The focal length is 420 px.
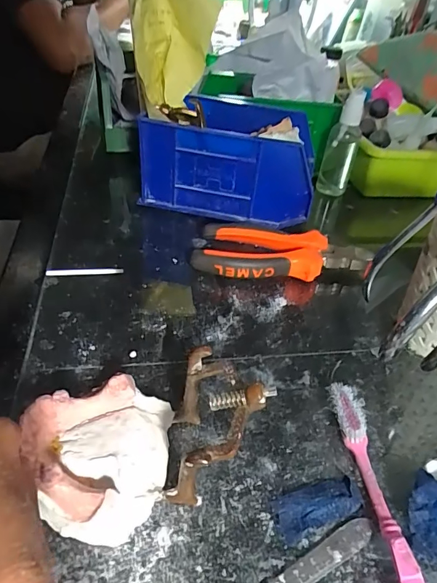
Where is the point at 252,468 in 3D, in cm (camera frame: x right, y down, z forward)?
(1.9, 9.7, 23.3)

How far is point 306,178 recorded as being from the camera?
0.384 m

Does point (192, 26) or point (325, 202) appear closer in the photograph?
point (192, 26)

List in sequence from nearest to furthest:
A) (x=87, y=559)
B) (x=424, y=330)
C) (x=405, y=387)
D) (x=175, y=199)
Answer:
(x=87, y=559) → (x=424, y=330) → (x=405, y=387) → (x=175, y=199)

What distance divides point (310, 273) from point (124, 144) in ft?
0.920

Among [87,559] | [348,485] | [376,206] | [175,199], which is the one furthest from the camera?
[376,206]

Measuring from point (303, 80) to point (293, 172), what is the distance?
151 millimetres

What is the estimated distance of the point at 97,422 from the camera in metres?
0.228

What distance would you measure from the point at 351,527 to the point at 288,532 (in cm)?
3.2

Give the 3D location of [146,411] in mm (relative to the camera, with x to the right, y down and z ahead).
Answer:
(-40, 67, 236)

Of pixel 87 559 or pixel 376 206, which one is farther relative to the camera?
pixel 376 206

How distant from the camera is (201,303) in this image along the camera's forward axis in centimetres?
33.2

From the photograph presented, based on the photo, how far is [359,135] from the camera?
459 mm

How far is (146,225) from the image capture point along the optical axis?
41.3 centimetres

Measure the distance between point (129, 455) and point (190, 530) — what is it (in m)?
0.047

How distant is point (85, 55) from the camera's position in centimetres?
85.2

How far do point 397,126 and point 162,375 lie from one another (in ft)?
1.294

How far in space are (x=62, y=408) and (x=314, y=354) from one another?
0.564ft

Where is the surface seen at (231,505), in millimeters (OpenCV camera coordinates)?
(6, 109, 217)

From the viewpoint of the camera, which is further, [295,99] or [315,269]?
[295,99]

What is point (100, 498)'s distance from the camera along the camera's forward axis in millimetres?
189

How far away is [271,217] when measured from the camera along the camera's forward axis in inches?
16.47

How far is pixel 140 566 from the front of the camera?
0.630 ft
